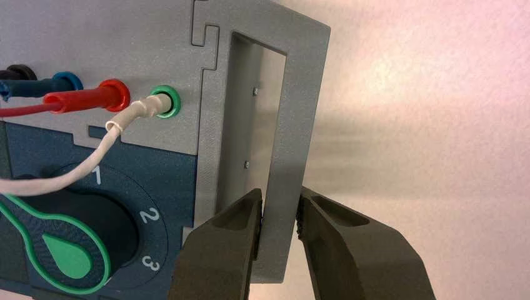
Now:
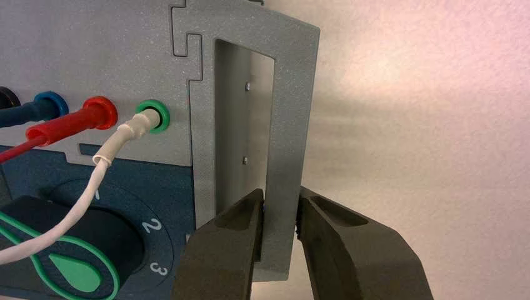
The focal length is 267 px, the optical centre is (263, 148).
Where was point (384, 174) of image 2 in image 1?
hidden
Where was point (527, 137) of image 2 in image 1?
[468, 223]
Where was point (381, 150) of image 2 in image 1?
hidden
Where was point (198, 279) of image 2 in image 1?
on the gripper
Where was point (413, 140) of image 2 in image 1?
hidden
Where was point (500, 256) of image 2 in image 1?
out of view
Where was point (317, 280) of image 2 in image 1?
on the gripper
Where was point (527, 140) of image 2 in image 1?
[469, 226]
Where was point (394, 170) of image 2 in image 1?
hidden
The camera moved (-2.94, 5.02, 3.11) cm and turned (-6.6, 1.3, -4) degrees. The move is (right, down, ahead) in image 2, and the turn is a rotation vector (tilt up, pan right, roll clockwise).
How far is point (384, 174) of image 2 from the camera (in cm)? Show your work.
Same point in image 1: hidden, so can't triangulate
Estimated depth ≈ 19.8 cm
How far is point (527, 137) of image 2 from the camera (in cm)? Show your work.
Same point in image 1: (468, 223)
Lens distortion: small
Corrected for the turn = (468, 223) rotated by (6.6, -1.3, 4) degrees = (449, 203)
Disparity in x = 449 - 527 = -78 px
Pixels from centre = 449 - 263 = 186 px
Depth = (focal length * move right - pixels from centre * move ahead) / disparity = (267 * (-2.94) - 186 * 3.11) / (-78) = (-784.98 - 578.46) / (-78) = -1363.44 / (-78) = 17.5 cm
